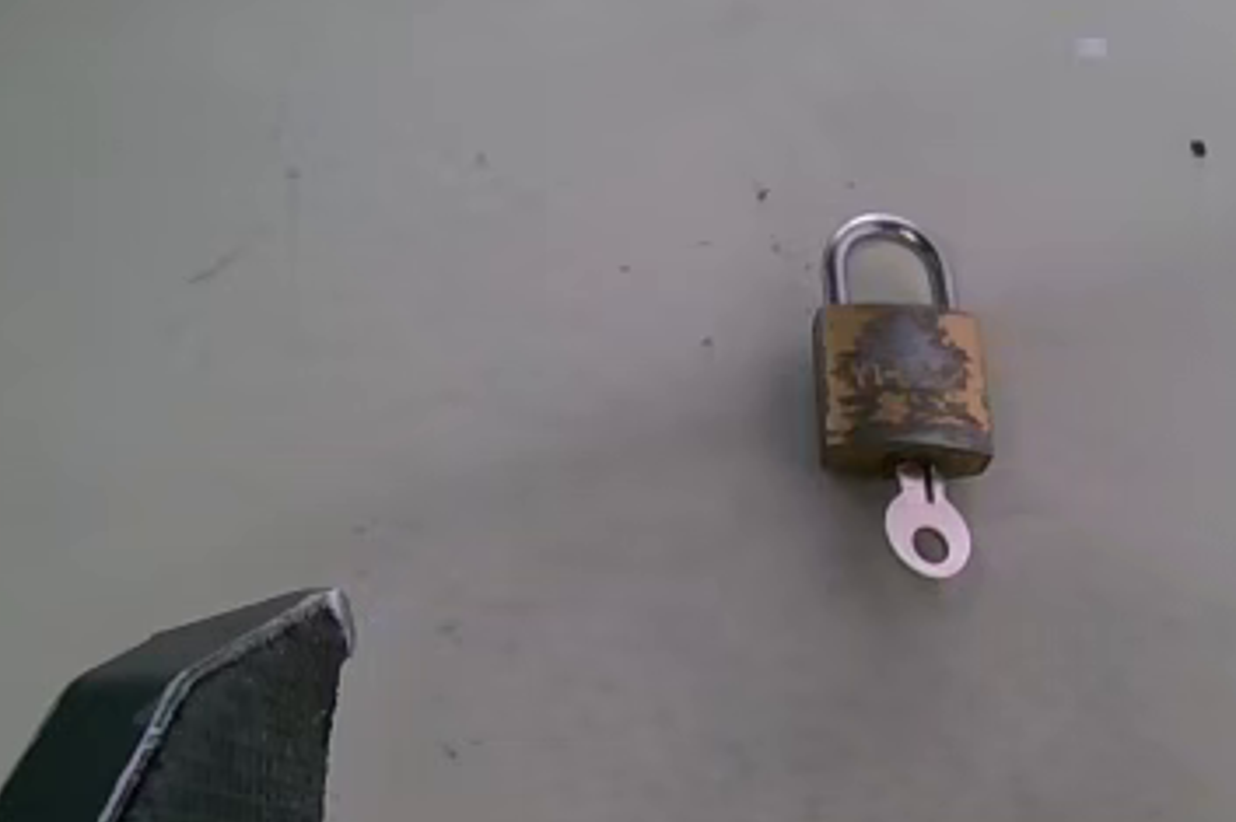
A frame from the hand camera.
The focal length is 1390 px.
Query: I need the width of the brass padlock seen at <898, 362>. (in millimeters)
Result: Roughly 24 mm.
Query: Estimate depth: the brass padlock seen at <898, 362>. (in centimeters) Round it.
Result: Approximately 20 cm.
